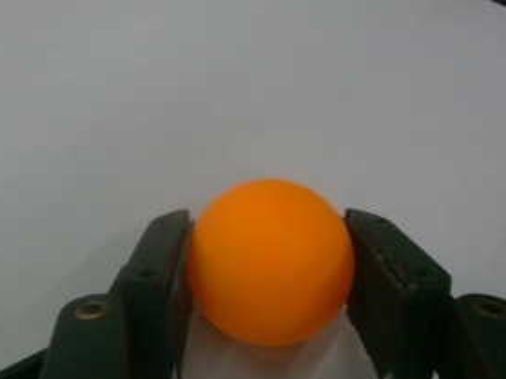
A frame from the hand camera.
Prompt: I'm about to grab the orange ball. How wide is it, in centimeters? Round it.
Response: I'd put it at 3 cm.

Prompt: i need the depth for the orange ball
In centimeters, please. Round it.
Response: About 7 cm.

